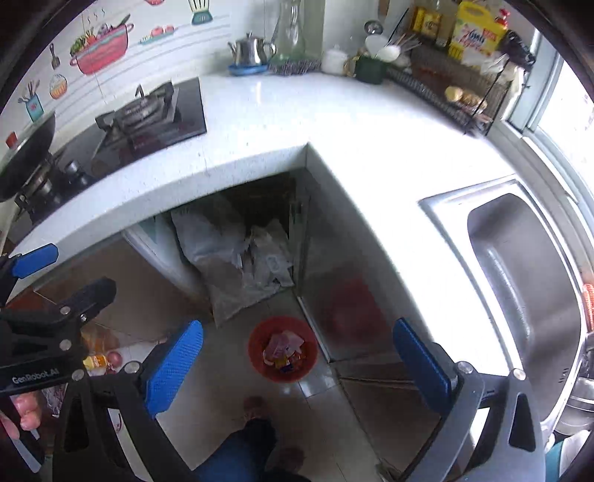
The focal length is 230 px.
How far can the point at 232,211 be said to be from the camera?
26.31 inches

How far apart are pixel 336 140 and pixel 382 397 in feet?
1.672

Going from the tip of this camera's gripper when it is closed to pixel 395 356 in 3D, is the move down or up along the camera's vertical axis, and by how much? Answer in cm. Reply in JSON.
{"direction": "down", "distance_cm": 11.7}

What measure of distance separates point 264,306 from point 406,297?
859mm

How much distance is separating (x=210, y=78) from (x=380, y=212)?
2.078 feet

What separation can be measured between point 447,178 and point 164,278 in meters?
0.631

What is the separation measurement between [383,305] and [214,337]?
0.879 m

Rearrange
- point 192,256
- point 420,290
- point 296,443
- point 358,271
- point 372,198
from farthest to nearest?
point 296,443 → point 192,256 → point 358,271 → point 372,198 → point 420,290

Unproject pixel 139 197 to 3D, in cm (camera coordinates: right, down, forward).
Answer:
(-22.4, -7.7, 25.1)

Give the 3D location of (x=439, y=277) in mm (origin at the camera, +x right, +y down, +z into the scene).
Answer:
(145, 25, 202)

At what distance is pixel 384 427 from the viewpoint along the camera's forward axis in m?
0.444

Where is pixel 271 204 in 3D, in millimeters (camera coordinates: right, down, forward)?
(-87, -148, 685)

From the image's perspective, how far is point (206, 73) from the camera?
0.514 meters

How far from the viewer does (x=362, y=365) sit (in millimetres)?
451

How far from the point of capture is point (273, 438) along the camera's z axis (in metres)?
0.693

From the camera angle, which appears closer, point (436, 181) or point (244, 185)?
point (436, 181)

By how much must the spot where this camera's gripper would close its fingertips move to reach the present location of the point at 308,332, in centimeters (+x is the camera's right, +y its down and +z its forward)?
(3.0, 23.9, 61.5)

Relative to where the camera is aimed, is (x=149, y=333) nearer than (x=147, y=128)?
No

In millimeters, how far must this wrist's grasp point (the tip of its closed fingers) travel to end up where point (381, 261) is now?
129

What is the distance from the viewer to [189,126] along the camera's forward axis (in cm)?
31.8

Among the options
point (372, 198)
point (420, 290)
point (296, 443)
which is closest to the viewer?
point (420, 290)

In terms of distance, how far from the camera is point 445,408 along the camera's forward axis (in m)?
0.053

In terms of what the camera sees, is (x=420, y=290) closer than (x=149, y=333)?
Yes

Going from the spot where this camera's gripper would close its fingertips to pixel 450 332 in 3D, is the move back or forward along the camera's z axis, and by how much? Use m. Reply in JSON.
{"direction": "forward", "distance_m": 0.044}

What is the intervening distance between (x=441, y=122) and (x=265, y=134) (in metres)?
0.420

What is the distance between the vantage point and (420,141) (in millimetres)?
330

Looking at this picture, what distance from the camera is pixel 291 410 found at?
2.519 ft
